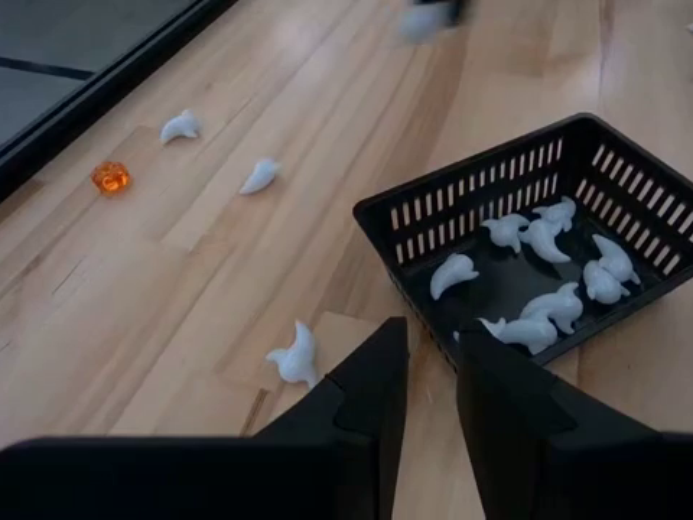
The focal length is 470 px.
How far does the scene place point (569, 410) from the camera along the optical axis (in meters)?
0.061

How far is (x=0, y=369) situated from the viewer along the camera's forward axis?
0.260 meters

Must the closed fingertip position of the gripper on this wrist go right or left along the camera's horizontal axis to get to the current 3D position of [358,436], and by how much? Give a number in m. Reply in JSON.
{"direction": "left", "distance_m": 0.020}

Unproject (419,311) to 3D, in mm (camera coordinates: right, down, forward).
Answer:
(32, 22, 202)

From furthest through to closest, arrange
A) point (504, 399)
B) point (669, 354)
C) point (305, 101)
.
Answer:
point (305, 101), point (669, 354), point (504, 399)

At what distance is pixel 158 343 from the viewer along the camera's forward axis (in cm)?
25.9

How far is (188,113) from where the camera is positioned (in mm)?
391

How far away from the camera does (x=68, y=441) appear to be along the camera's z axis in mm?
37

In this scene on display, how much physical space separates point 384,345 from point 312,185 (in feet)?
0.817

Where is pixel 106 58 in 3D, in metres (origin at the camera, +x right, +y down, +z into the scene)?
(-1.154, -0.973, 2.373)

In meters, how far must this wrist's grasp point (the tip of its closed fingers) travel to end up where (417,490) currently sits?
0.117

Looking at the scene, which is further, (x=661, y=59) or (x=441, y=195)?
(x=661, y=59)

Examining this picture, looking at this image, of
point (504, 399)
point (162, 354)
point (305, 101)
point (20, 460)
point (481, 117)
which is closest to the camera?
point (20, 460)

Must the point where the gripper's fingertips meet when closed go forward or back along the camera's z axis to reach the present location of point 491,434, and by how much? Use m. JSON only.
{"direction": "back", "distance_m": 0.030}

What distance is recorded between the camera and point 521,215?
276 mm

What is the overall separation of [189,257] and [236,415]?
111mm

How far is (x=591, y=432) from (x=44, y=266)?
331mm

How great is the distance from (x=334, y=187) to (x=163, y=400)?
0.167 meters

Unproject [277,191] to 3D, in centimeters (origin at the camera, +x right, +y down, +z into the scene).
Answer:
(-4.6, -4.7, 32.7)

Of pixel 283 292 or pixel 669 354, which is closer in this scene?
pixel 669 354

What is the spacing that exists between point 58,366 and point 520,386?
0.852 ft

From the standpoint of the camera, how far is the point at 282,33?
0.478m

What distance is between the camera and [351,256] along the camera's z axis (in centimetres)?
28.2

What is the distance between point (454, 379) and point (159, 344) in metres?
0.156

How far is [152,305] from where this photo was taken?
0.276 meters

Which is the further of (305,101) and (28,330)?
(305,101)

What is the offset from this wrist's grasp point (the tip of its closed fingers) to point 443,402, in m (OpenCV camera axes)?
(0.025, 0.047, 0.110)
